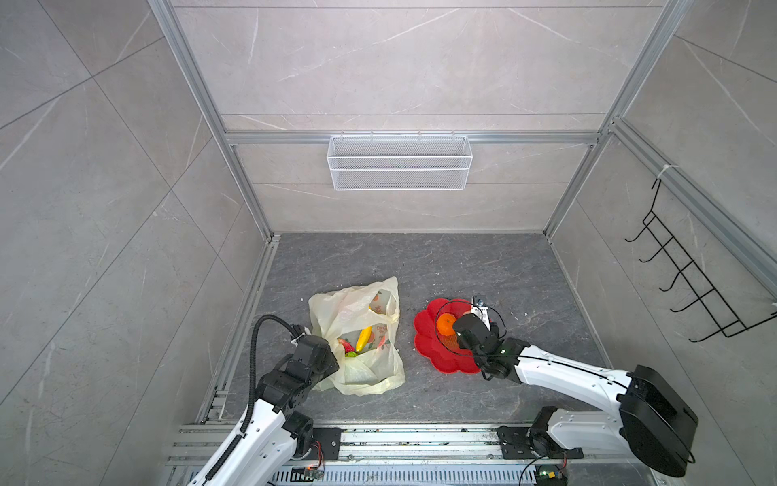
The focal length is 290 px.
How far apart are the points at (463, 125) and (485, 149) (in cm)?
12.0
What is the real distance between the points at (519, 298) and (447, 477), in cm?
59.4
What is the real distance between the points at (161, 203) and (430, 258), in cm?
83.7
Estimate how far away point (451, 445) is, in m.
0.764
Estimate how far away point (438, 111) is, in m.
0.882
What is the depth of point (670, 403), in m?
0.435
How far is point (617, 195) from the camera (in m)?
0.896
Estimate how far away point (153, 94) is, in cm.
68.6
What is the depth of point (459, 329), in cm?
66.0
